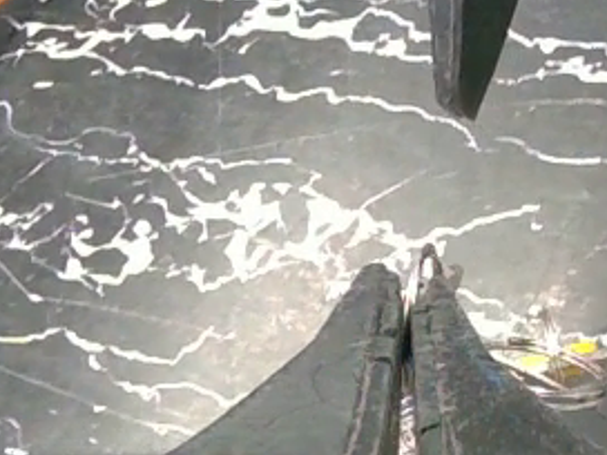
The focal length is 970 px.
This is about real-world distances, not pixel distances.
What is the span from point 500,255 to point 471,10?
189mm

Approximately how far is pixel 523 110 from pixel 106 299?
192 mm

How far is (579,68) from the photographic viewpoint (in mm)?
399

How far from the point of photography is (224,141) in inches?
17.26

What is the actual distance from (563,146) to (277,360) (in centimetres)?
14.3

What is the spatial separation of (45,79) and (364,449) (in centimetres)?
43.7

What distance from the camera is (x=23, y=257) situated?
44.2 cm

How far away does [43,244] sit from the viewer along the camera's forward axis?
0.442 m

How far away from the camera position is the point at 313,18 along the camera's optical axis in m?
0.456

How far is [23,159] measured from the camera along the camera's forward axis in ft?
1.540

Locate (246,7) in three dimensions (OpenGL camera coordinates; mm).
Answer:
(-27, 107, -471)

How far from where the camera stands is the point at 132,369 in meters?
0.400

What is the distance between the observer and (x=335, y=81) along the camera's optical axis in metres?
0.435

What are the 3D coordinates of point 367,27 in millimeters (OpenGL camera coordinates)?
(30, 93, -443)

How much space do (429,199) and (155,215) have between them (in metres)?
0.122

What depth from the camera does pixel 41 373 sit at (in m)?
0.412

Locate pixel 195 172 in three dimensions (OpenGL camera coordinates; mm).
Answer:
(-46, 25, -435)
